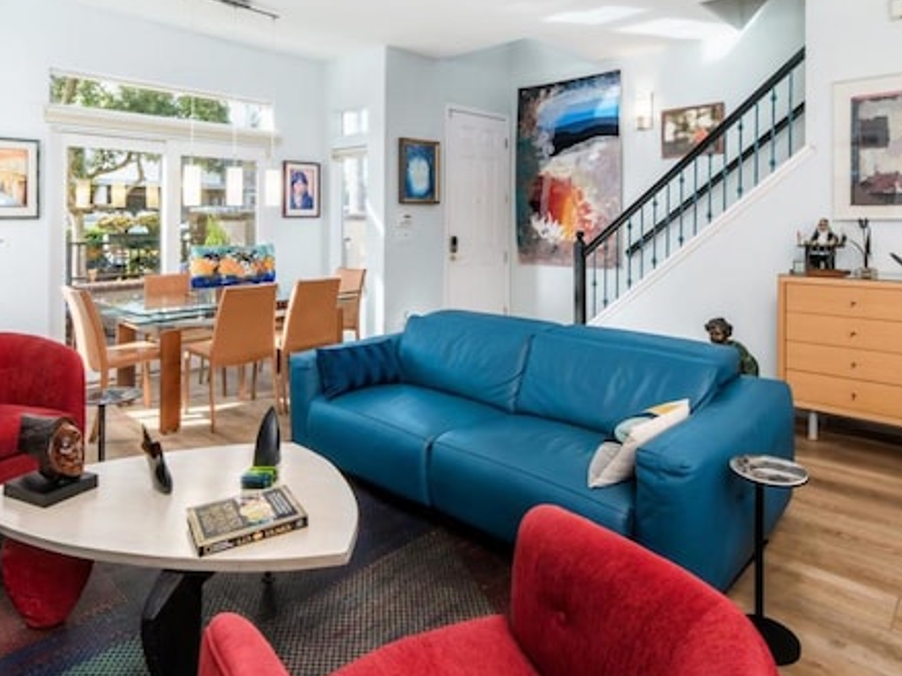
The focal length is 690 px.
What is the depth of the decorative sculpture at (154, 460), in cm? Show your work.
Opposite edges: (143, 426), (168, 494)
Physical size ≈ 23.9 cm
Size in the image = sqrt((168 - 143)^2 + (494 - 426)^2) = 72 px
Distance = focal length * physical size / size in the image = 690 * 23.9 / 72 = 229.0 cm
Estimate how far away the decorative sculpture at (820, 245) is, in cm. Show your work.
Opposite edges: (823, 218), (823, 272)
Physical size ≈ 32.7 cm
Size in the image = 272 - 218 = 54 px
Distance = focal length * physical size / size in the image = 690 * 32.7 / 54 = 417.8 cm
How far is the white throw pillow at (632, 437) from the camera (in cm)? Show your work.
Opposite edges: (678, 399), (592, 488)
Physical size ≈ 41.8 cm
Size in the image = sqrt((678 - 592)^2 + (488 - 399)^2) = 124 px
Distance = focal length * physical size / size in the image = 690 * 41.8 / 124 = 232.6 cm
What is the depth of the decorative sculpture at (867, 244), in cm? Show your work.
Opposite edges: (865, 217), (868, 279)
Physical size ≈ 37.2 cm
Size in the image = sqrt((868 - 865)^2 + (279 - 217)^2) = 62 px
Distance = focal length * physical size / size in the image = 690 * 37.2 / 62 = 414.0 cm
